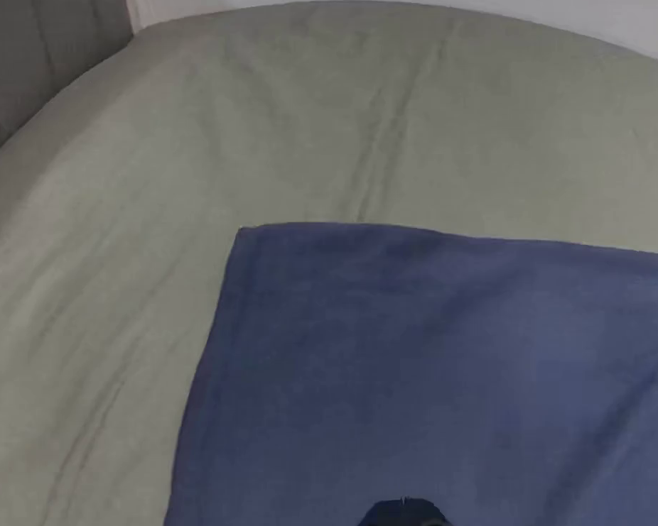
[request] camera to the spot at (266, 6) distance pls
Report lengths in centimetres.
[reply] 80.6 centimetres
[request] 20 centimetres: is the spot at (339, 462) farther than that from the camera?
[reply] no
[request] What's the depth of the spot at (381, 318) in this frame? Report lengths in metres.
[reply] 0.216 metres
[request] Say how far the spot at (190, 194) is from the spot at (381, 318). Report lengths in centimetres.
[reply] 18.5 centimetres
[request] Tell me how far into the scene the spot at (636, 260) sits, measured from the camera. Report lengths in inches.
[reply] 9.4 inches
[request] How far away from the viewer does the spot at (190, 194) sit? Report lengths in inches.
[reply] 12.1 inches
